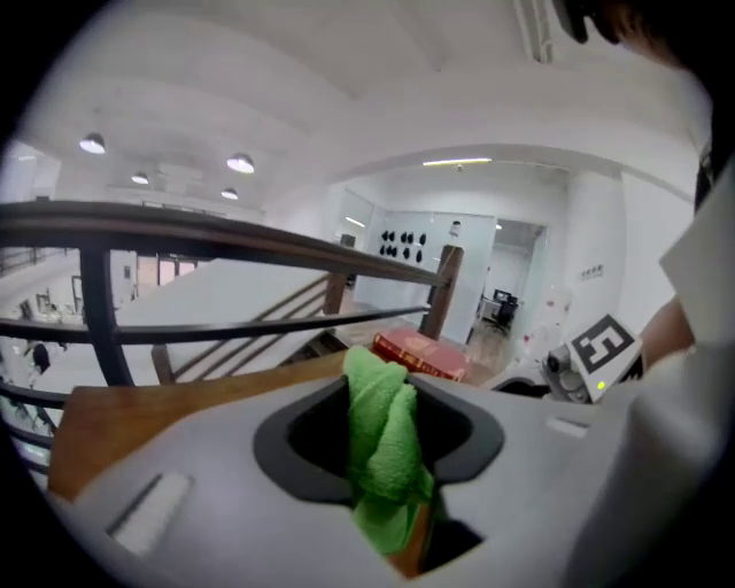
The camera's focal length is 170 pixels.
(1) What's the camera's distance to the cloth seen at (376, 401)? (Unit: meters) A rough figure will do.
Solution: 0.08
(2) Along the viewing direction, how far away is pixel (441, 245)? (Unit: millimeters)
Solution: 3166
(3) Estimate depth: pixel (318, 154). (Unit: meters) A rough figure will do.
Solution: 2.44
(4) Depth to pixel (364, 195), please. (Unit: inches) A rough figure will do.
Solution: 129
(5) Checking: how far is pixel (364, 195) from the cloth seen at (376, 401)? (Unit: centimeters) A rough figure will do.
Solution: 378
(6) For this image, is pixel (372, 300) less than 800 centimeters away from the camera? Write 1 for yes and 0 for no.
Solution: 1
